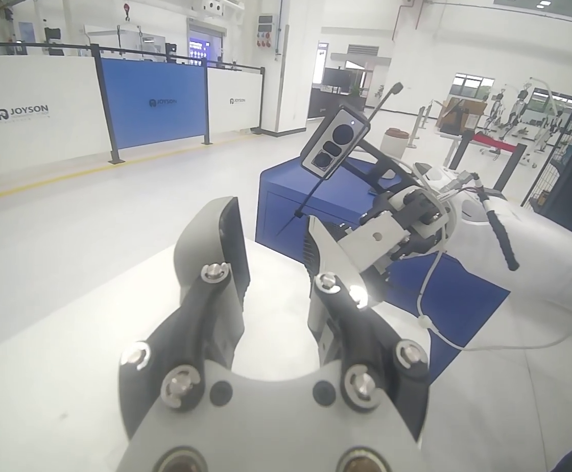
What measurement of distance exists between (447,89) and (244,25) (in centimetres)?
459.9

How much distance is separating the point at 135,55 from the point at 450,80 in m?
6.168

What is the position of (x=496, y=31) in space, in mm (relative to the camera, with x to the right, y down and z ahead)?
(4312, -4135, 4441)

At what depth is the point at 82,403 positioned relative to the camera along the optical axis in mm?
307

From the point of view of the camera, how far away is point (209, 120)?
3550 mm

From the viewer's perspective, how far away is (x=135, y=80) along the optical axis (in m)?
2.513

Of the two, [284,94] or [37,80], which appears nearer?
[37,80]

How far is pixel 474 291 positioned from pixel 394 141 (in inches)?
18.77

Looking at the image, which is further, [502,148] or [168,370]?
[502,148]

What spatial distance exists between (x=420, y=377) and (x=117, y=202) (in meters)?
2.463

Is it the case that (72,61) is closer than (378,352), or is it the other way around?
(378,352)

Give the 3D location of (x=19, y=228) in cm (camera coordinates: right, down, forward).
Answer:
(-190.6, -4.6, 157.9)

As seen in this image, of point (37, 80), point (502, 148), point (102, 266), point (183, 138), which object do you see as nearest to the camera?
point (102, 266)

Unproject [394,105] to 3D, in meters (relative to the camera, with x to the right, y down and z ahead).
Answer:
(2.652, -3.193, 5.833)

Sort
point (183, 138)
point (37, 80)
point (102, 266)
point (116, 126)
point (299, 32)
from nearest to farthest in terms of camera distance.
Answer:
point (102, 266) < point (37, 80) < point (116, 126) < point (183, 138) < point (299, 32)

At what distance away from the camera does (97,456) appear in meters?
0.266

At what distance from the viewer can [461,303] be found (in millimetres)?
540

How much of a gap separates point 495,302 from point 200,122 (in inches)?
150.44

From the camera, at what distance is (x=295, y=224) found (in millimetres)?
671

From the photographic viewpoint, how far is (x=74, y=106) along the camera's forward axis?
219.2 cm

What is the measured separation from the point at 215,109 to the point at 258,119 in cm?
103.3

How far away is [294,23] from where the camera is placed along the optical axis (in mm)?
3570

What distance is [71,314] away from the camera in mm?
407
